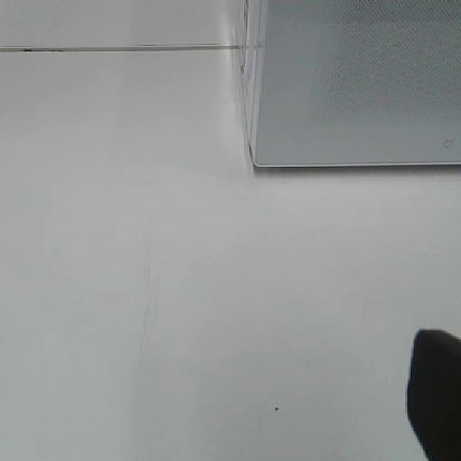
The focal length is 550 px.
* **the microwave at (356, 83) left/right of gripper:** right
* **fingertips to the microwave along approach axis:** 37.7 centimeters
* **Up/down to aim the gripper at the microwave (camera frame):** up
